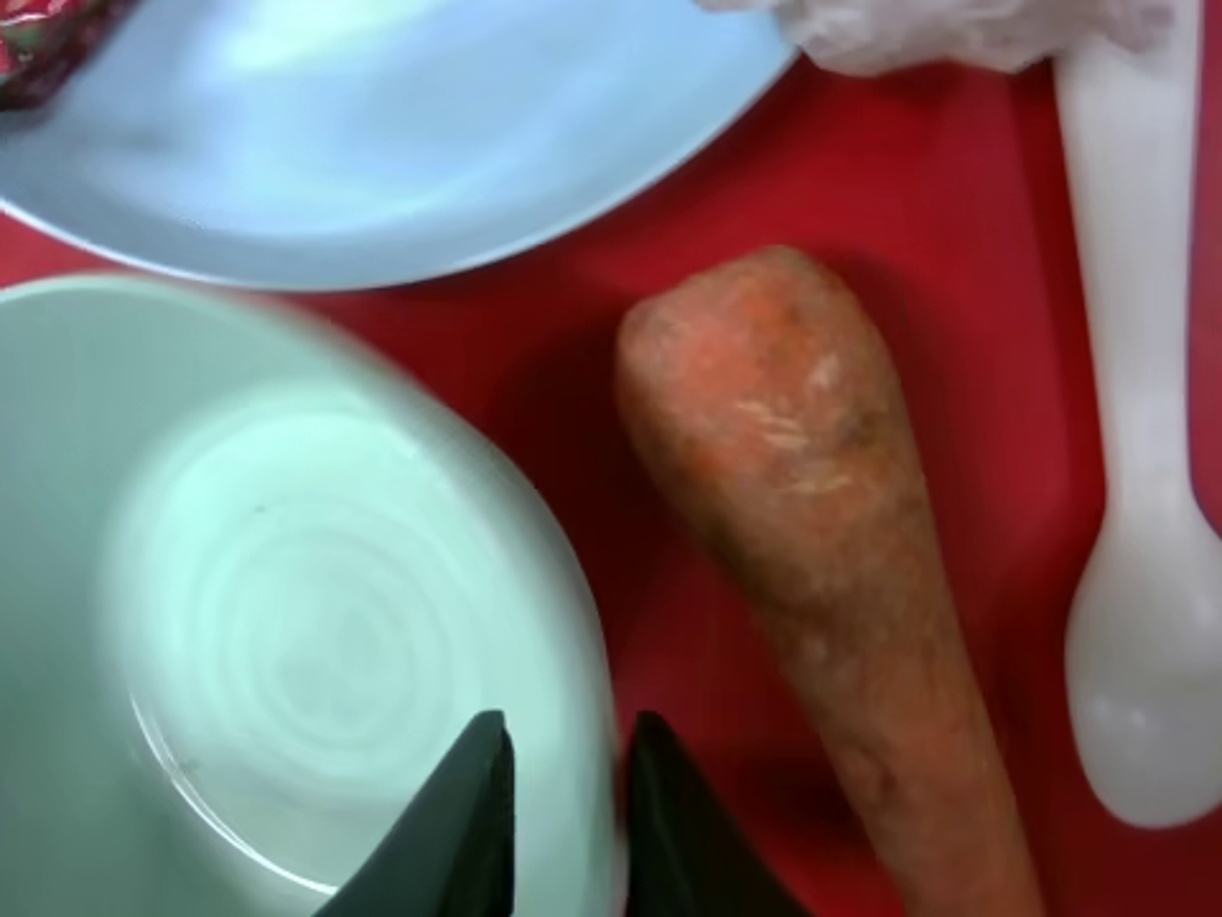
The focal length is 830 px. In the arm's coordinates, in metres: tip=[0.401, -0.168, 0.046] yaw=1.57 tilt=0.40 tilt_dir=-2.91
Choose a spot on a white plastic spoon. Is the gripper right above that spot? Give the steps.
White plastic spoon: pixel (1149, 510)
Going straight down, the gripper lands at: (597, 634)
Error right in the image: about 0.088 m
Error up in the image: about 0.025 m
Image right, in the arm's axes = (cos(yaw), sin(yaw)) = (cos(1.57), sin(1.57)) = (0.001, 1.000)
Image up, in the arm's axes = (-sin(yaw), cos(yaw)) = (-1.000, 0.001)
Move = error right * image right + error up * image up = 0.088 * (0.001, 1.000) + 0.025 * (-1.000, 0.001) = (-0.025, 0.088) m
Goal = tip + move = (0.401, -0.168) + (-0.025, 0.088) = (0.376, -0.080) m
Length of the move = sqrt((-0.025)^2 + 0.088^2) = 0.091 m
Lined up (within 0.02 m)? 0.091 >= 0.02, so no
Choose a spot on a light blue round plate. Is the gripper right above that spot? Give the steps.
Light blue round plate: pixel (372, 128)
Going straight down, the gripper lands at: (597, 634)
Error right in the image: about -0.037 m
Error up in the image: about 0.084 m
Image right, in the arm's axes = (cos(yaw), sin(yaw)) = (cos(1.57), sin(1.57)) = (0.001, 1.000)
Image up, in the arm's axes = (-sin(yaw), cos(yaw)) = (-1.000, 0.001)
Move = error right * image right + error up * image up = -0.037 * (0.001, 1.000) + 0.084 * (-1.000, 0.001) = (-0.084, -0.037) m
Goal = tip + move = (0.401, -0.168) + (-0.084, -0.037) = (0.317, -0.205) m
Length of the move = sqrt((-0.084)^2 + (-0.037)^2) = 0.092 m
Lined up (within 0.02 m)? 0.092 >= 0.02, so no
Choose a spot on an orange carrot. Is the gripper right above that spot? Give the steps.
Orange carrot: pixel (856, 561)
Going straight down, the gripper lands at: (597, 634)
Error right in the image: about 0.036 m
Error up in the image: about 0.020 m
Image right, in the arm's axes = (cos(yaw), sin(yaw)) = (cos(1.57), sin(1.57)) = (0.001, 1.000)
Image up, in the arm's axes = (-sin(yaw), cos(yaw)) = (-1.000, 0.001)
Move = error right * image right + error up * image up = 0.036 * (0.001, 1.000) + 0.020 * (-1.000, 0.001) = (-0.020, 0.036) m
Goal = tip + move = (0.401, -0.168) + (-0.020, 0.036) = (0.381, -0.132) m
Length of the move = sqrt((-0.020)^2 + 0.036^2) = 0.041 m
Lined up (within 0.02 m)? 0.041 >= 0.02, so no
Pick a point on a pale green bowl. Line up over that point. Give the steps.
Pale green bowl: pixel (143, 635)
Going straight down, the gripper lands at: (597, 634)
Error right in the image: about -0.075 m
Error up in the image: about 0.001 m
Image right, in the arm's axes = (cos(yaw), sin(yaw)) = (cos(1.57), sin(1.57)) = (0.001, 1.000)
Image up, in the arm's axes = (-sin(yaw), cos(yaw)) = (-1.000, 0.001)
Move = error right * image right + error up * image up = -0.075 * (0.001, 1.000) + 0.001 * (-1.000, 0.001) = (-0.001, -0.075) m
Goal = tip + move = (0.401, -0.168) + (-0.001, -0.075) = (0.400, -0.243) m
Length of the move = sqrt((-0.001)^2 + (-0.075)^2) = 0.075 m
Lined up to begin with (within 0.02 m)? 0.075 >= 0.02, so no
